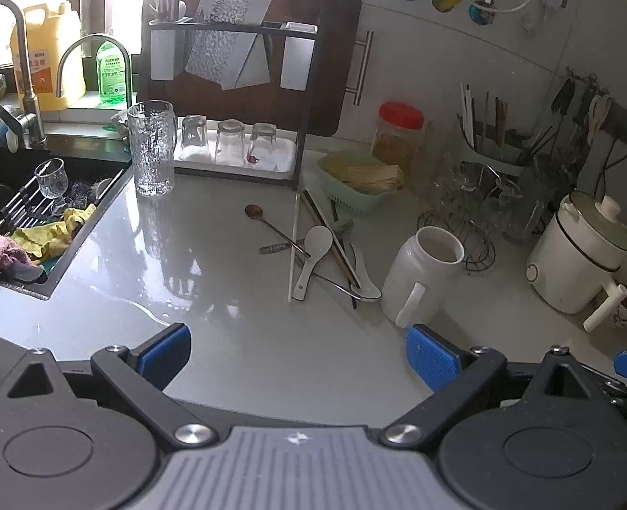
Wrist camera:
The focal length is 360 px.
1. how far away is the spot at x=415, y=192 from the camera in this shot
The spot at x=415, y=192 lies at roughly 75.8 centimetres from the camera.
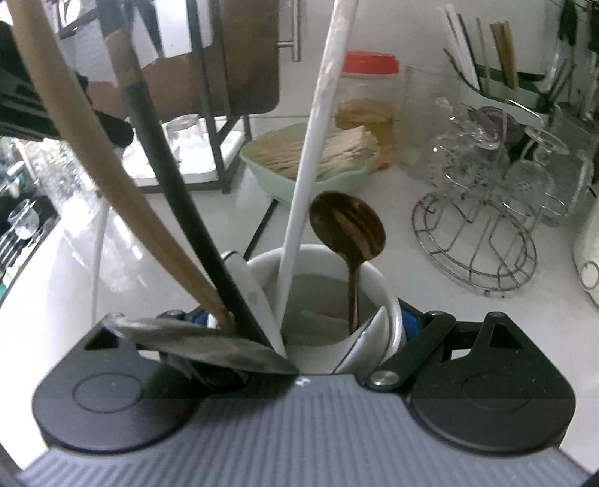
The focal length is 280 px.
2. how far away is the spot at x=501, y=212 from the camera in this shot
The spot at x=501, y=212 lies at roughly 30.1 centimetres from the camera.
